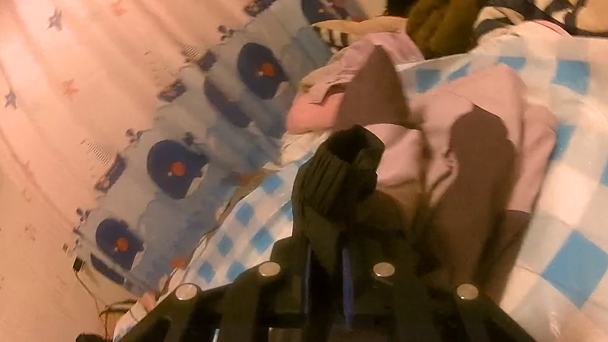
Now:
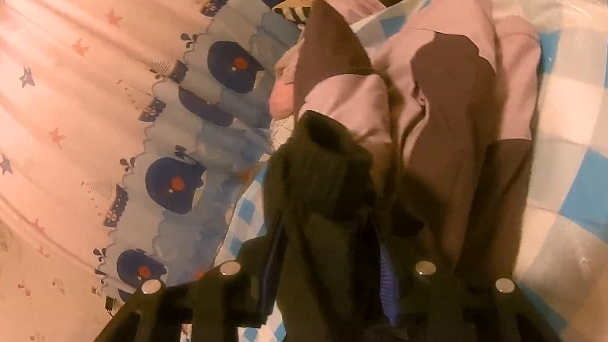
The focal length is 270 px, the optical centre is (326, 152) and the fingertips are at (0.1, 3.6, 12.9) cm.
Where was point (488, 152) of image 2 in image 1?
[497, 218]
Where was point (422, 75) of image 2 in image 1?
[456, 141]
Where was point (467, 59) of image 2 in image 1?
[496, 137]
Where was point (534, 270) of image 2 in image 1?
[512, 316]
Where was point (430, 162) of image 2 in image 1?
[449, 217]
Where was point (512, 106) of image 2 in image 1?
[522, 183]
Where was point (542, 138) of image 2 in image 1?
[539, 214]
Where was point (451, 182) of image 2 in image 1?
[465, 236]
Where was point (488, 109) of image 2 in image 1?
[504, 183]
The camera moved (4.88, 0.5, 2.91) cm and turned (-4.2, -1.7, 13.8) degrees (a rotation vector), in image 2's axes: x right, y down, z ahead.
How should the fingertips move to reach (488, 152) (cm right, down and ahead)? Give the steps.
In image 1: (497, 218)
Lens distortion: too large to triangulate
Depth by eye ≈ 17.7 cm
Right of the camera ≈ 12.3 cm
Down from the camera ≈ 0.0 cm
From the fingertips = (right, down, depth) - fingertips = (12.3, 0.0, 17.7) - (0.1, 3.6, 12.9) = (12.2, -3.6, 4.8) cm
Is that point where the fingertips would close? no
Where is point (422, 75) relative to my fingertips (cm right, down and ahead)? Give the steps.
In image 1: (456, 141)
Lens distortion: too large to triangulate
Depth by eye ≈ 20.5 cm
Right of the camera ≈ 7.9 cm
Down from the camera ≈ -6.3 cm
From the fingertips = (right, down, depth) - fingertips = (7.9, -6.3, 20.5) - (0.1, 3.6, 12.9) = (7.8, -9.9, 7.6) cm
Is that point where the fingertips would close? no
